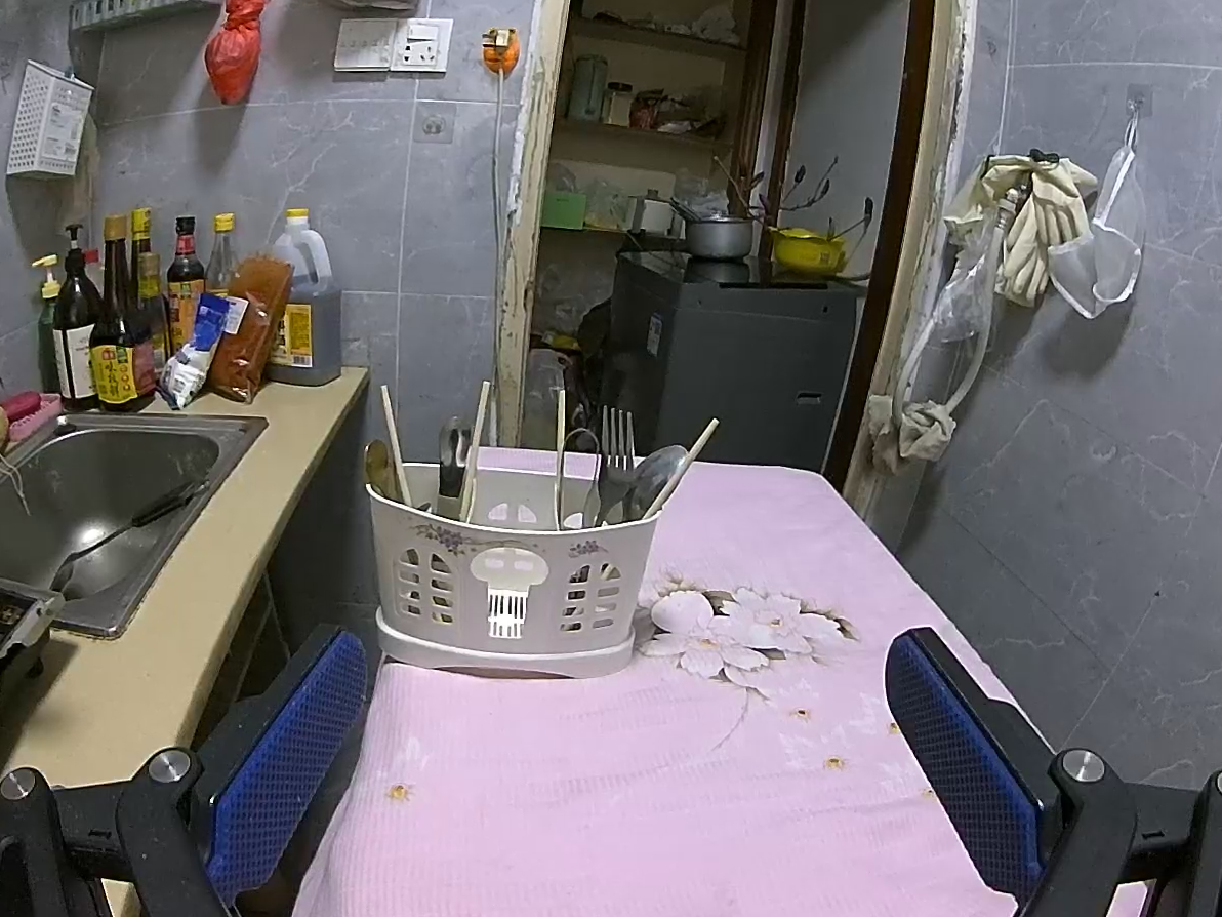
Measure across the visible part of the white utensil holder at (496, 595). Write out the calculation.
Real size ~ 17.3 cm
Opposite edges: (376, 560), (639, 584)
Size in pixels = sqrt((639 - 376)**2 + (584 - 560)**2) = 264 px
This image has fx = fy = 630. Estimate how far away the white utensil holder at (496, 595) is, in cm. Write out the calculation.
Distance = focal length * real size / size in pixels = 630 * 17.3 / 264 = 41.3 cm
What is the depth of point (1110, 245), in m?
0.653
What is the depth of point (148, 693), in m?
0.306
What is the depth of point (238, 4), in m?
0.599
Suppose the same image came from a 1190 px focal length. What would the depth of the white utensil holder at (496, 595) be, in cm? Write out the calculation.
Distance = focal length * real size / size in pixels = 1190 * 17.3 / 264 = 78.0 cm
